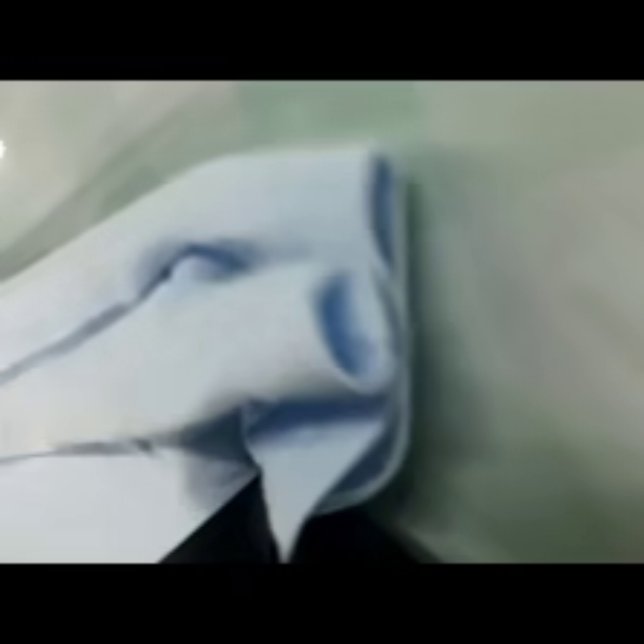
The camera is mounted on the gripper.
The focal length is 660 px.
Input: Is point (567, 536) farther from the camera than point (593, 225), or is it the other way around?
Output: Point (567, 536)
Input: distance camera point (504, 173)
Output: 0.102 m
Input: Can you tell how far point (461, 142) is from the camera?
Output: 0.104 m
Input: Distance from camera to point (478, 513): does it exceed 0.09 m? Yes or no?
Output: Yes
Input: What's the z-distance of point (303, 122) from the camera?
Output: 0.124 m
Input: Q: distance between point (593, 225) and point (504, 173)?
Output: 0.015 m
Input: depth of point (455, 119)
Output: 0.103 m
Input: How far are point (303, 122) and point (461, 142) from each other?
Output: 0.033 m
